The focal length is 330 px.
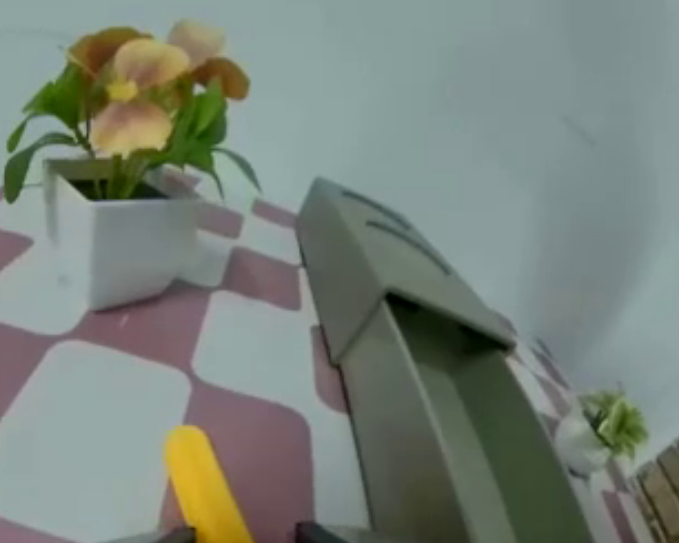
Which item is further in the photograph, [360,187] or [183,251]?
[360,187]

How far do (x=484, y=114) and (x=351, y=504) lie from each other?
0.47m

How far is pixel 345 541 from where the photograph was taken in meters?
0.07

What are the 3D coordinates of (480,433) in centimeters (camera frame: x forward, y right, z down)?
(20.6, 9.9, 10.1)

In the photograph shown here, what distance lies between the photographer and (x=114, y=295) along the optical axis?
0.15 metres

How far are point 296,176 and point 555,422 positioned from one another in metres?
0.42

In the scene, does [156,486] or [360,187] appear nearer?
[156,486]

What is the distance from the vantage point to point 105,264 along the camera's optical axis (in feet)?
0.44

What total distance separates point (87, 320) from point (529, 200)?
549 millimetres

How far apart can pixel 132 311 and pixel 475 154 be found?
45.3 centimetres

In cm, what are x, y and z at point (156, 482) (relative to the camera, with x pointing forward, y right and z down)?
(9.0, -6.4, 7.3)

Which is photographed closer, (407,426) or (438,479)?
(438,479)

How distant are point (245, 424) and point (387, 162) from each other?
392 mm

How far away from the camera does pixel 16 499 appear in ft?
0.18

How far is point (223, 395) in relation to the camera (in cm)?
14.2

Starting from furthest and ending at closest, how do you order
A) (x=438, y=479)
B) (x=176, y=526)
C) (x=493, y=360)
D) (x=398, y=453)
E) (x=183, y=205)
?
(x=493, y=360) > (x=183, y=205) > (x=398, y=453) > (x=438, y=479) > (x=176, y=526)

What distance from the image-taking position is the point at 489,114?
1.444 ft

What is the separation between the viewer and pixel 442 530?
93 mm

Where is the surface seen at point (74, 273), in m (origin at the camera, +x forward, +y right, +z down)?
(0.137, -0.129, -0.007)

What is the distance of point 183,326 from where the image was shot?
170 mm

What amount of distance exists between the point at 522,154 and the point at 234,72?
43.2cm

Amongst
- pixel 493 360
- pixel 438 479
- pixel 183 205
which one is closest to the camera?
pixel 438 479

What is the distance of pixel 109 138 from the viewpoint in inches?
4.52
